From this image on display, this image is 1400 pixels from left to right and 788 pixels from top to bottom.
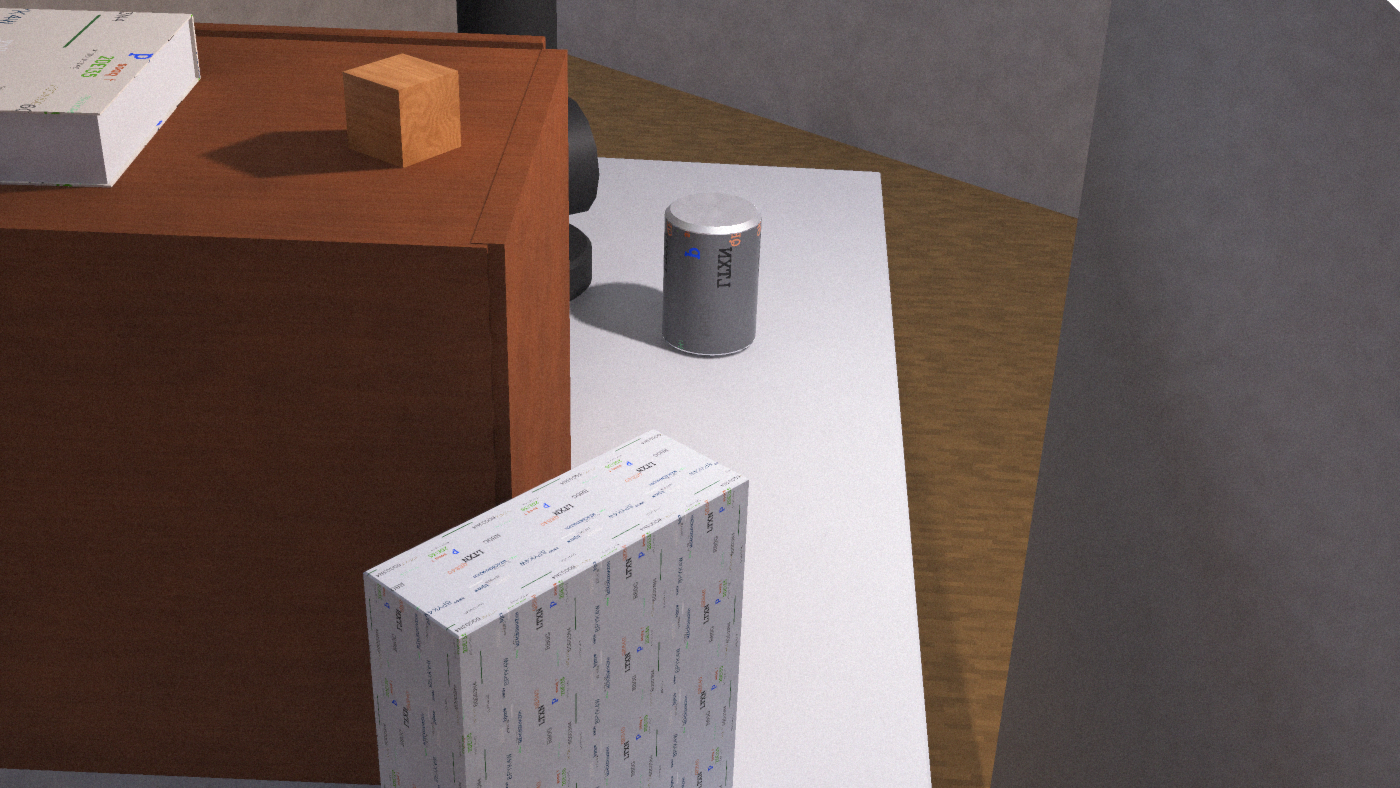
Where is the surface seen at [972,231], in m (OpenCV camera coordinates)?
(0.618, -0.368, 3.760)

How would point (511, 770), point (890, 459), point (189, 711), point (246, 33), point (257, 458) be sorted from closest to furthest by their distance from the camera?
1. point (511, 770)
2. point (257, 458)
3. point (189, 711)
4. point (246, 33)
5. point (890, 459)

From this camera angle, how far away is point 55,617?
0.81 m

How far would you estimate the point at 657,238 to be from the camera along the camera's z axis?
148.0 cm

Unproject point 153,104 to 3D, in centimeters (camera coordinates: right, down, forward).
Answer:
(-27.0, -14.3, 81.8)

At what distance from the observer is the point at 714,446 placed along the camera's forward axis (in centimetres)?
117.0

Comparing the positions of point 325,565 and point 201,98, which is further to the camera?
point 201,98

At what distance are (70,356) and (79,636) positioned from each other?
0.16 m

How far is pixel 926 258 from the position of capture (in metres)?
3.62

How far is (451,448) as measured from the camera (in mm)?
761

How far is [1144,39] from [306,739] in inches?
36.50

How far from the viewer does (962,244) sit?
3695mm

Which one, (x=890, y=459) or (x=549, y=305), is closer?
(x=549, y=305)

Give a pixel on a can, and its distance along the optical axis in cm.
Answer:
(711, 274), 124.7 cm

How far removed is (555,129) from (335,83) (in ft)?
0.39

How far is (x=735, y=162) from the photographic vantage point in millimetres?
4086

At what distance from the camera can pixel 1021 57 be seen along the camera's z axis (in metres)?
3.79

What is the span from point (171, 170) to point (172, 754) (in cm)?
30.3
